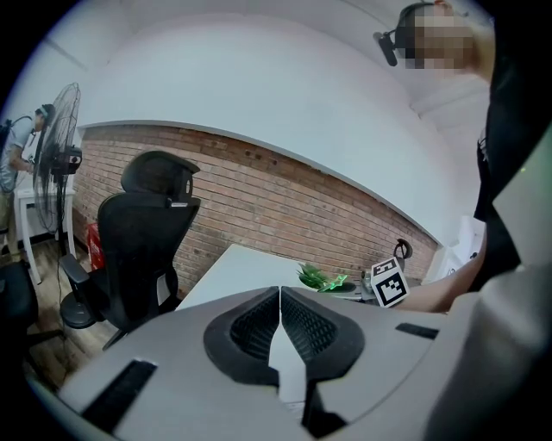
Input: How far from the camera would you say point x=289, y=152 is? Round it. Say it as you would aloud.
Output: seventy-four centimetres
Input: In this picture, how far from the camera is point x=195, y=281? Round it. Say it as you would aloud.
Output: eighty-nine centimetres
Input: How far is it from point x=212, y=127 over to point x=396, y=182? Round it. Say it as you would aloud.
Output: one hundred forty-six centimetres
